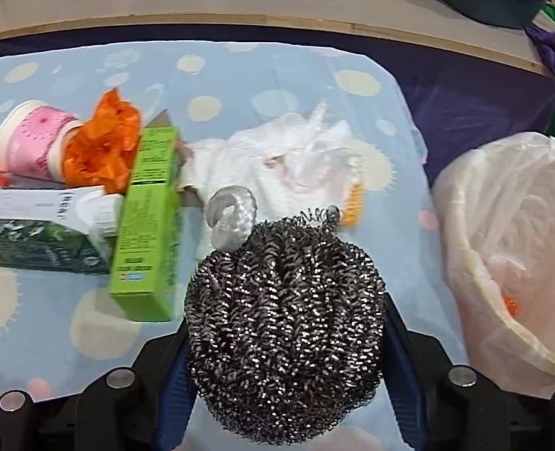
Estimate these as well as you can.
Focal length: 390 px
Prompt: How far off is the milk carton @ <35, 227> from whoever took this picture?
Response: roughly 223mm

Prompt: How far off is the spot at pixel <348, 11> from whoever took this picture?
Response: roughly 475mm

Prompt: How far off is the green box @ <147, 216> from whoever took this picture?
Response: roughly 239mm

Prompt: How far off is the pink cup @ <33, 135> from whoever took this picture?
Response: roughly 275mm

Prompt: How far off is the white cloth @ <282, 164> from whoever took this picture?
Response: roughly 281mm

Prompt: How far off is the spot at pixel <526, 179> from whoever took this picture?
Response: roughly 343mm

